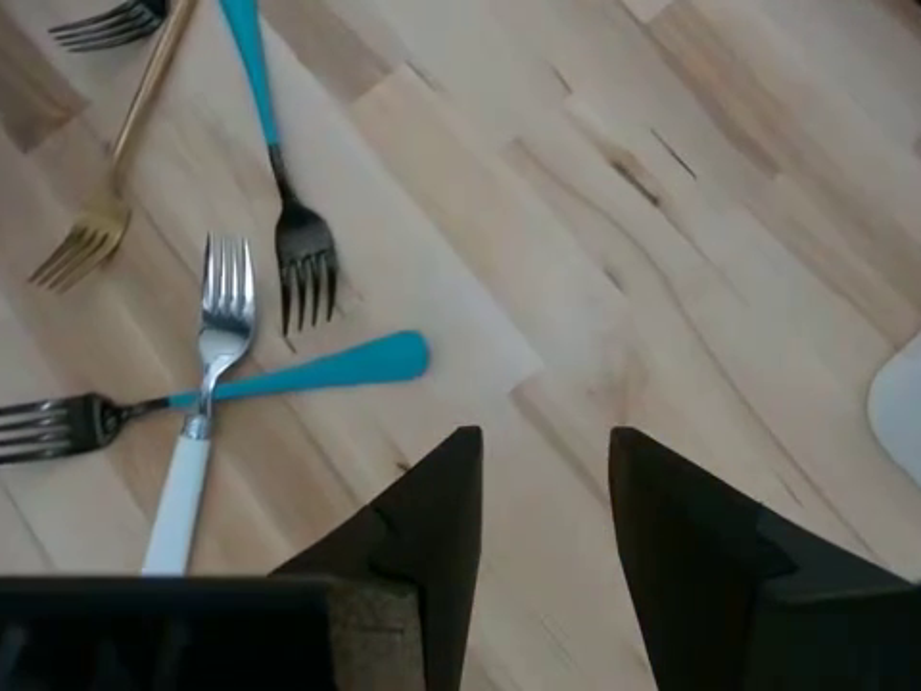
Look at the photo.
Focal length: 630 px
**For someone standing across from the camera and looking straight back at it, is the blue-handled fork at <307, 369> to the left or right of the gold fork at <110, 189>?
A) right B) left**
B) left

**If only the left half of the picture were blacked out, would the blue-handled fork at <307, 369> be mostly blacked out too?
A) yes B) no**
A) yes

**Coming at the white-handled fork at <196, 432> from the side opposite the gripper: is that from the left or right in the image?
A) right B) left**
B) left

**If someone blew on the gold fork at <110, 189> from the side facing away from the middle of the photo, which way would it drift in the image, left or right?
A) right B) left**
A) right

